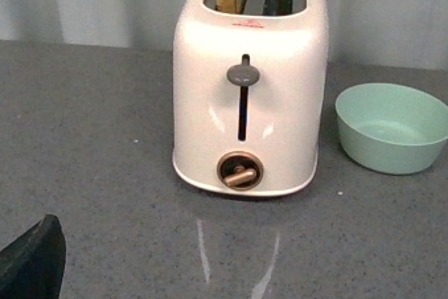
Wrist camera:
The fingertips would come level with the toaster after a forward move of 27.9 centimeters.
